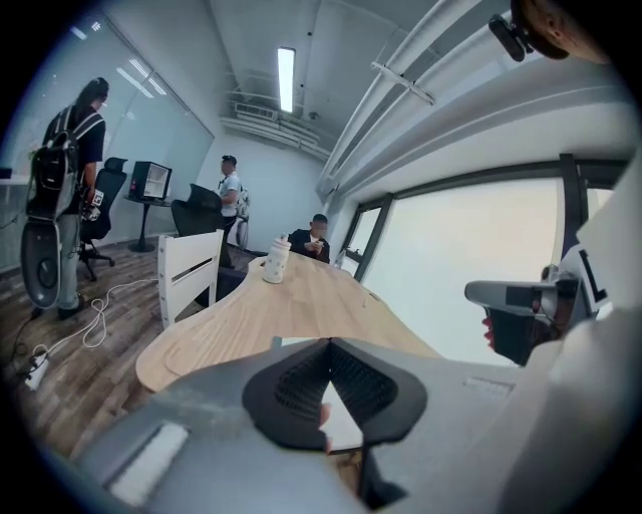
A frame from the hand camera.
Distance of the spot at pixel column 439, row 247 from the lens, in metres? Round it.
0.91 metres
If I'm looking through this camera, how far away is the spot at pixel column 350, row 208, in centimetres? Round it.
241 centimetres
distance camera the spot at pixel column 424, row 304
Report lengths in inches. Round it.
35 inches
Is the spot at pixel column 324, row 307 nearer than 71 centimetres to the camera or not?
Yes
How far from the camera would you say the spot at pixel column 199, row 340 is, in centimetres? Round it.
19 centimetres
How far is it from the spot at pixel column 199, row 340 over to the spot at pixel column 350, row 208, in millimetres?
2503 millimetres
